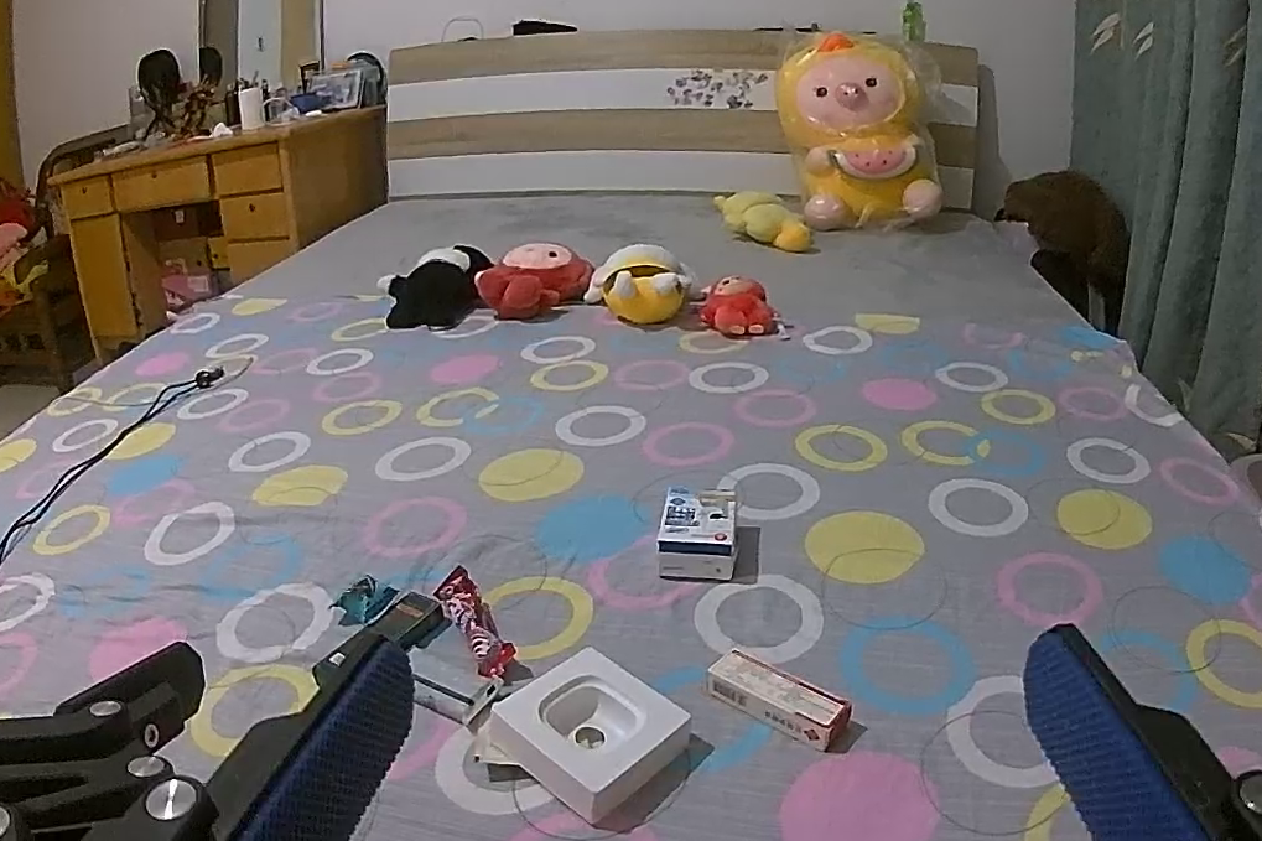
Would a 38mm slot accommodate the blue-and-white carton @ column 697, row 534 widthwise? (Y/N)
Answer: N
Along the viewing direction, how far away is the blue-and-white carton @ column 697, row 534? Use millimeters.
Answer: approximately 639mm
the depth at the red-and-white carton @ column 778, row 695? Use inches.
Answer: approximately 19.4in
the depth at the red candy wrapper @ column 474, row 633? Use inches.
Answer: approximately 21.2in
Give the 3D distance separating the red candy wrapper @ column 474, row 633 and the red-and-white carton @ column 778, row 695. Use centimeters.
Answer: approximately 23.1cm
